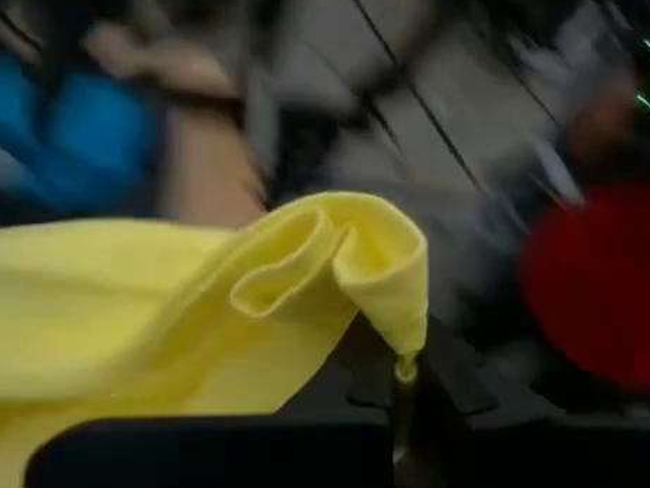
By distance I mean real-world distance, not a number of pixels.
> distance from the spot at pixel (205, 133) to the spot at pixel (34, 93)? Round it. Write numbers in words.
twenty-six centimetres
> distance from the spot at pixel (118, 426) to the spot at pixel (253, 66)? Round it. Write numbers in words.
seventy-eight centimetres
> distance from the spot at pixel (441, 81) to the spot at pixel (219, 73)? Round it. Write numbers in words.
two hundred fifty-three centimetres
> Range to the spot at pixel (219, 73)? Round it. Write numbers in words.
eighty-one centimetres
> Which is nearer to us in this shot, the spot at pixel (118, 426) or the spot at pixel (441, 81)?
the spot at pixel (118, 426)
> Estimate the distance between the camera and the spot at pixel (205, 133). Round it. Write numbers in words.
seventy-four centimetres
